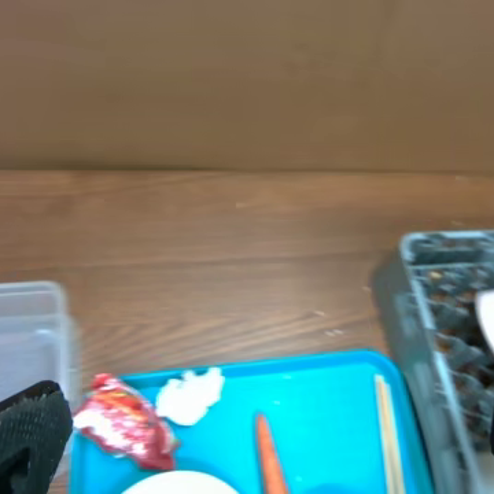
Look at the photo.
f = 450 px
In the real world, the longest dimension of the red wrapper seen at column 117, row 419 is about 4.6 in.
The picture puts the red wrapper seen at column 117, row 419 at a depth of 19.8 in.
